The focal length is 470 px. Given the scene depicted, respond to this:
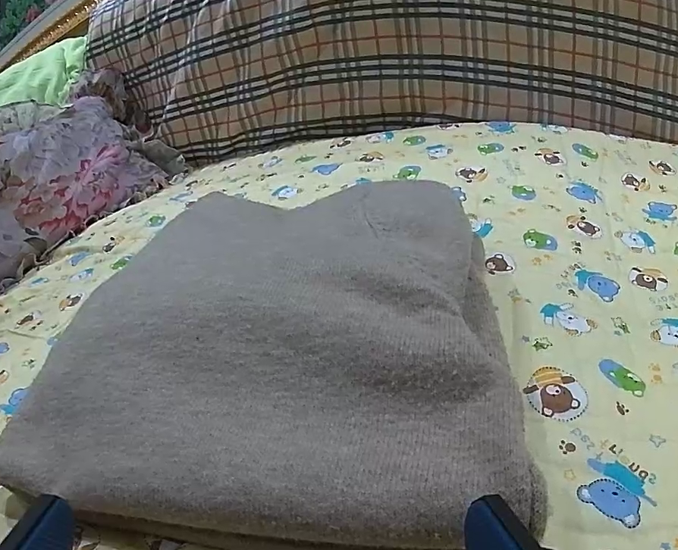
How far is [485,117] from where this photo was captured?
526mm

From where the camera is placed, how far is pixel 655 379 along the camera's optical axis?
20.6cm

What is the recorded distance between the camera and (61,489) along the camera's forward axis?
15.6 cm

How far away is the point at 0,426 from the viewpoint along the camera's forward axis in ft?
0.795

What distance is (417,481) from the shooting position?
0.421 feet

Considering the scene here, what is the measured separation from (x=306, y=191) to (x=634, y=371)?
35.3cm

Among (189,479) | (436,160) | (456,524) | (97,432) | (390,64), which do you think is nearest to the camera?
(456,524)

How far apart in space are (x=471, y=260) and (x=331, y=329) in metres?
0.100

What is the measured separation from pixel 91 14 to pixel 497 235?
30.60 inches

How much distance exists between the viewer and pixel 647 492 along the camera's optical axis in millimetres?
147

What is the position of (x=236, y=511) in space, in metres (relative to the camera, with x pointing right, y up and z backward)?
(-0.031, -0.075, -0.133)

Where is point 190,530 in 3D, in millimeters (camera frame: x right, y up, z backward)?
(-54, -95, -150)

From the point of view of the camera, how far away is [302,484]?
13.3 cm

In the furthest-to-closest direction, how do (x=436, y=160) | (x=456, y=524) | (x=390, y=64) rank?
(x=390, y=64), (x=436, y=160), (x=456, y=524)

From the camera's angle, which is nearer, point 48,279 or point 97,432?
point 97,432

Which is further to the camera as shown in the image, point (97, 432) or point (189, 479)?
point (97, 432)

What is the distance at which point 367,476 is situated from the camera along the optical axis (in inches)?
5.23

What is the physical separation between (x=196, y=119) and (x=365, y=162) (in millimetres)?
306

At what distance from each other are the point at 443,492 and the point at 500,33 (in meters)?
0.519

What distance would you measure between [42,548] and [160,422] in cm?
8.9

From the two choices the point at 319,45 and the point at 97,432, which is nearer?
the point at 97,432

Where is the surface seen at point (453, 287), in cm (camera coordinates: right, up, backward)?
(5.2, -0.4, -21.1)

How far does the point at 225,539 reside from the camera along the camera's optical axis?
0.479 feet
